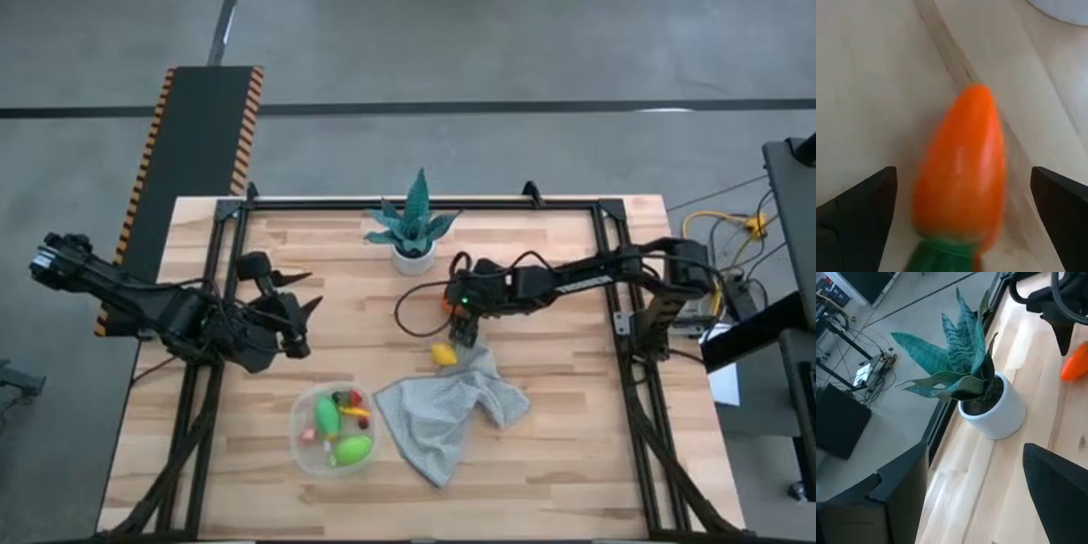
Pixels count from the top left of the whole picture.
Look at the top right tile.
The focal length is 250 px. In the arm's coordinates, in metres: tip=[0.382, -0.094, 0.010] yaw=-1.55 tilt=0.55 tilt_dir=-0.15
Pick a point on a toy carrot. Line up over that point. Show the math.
Toy carrot: at (963, 181)
Where the gripper would land: (972, 177)
Error right in the image ≈ -0.006 m
Error up in the image ≈ -0.002 m
Image right, in the arm's axes = (cos(yaw), sin(yaw)) = (cos(-1.55), sin(-1.55)) = (0.021, -1.000)
Image up, in the arm's axes = (-sin(yaw), cos(yaw)) = (1.000, 0.021)
Move = error right · image right + error up · image up = -0.006 · (0.021, -1.000) + (-0.002) · (1.000, 0.021) = (-0.002, 0.006) m
Target = tip + move = (0.382, -0.094) + (-0.002, 0.006) = (0.380, -0.088) m
Length of the move = √((-0.002)² + 0.006²) = 0.006 m
Lined up to begin with (within 0.02 m)? 0.006 < 0.02, so yes
